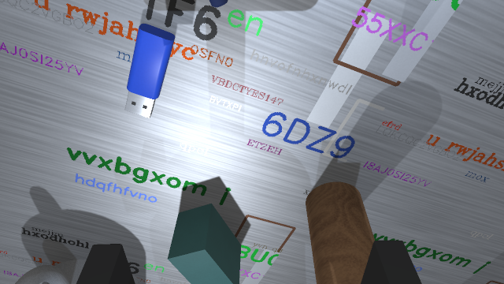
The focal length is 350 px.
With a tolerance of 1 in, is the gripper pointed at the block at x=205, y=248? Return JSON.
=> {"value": false}
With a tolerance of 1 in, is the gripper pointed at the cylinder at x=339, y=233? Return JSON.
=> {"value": false}
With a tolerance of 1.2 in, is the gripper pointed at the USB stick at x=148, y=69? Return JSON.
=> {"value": false}
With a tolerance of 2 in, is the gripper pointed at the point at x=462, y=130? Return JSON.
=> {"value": false}
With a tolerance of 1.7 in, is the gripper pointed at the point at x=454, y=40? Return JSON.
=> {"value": false}
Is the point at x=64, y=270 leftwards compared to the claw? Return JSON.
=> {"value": true}
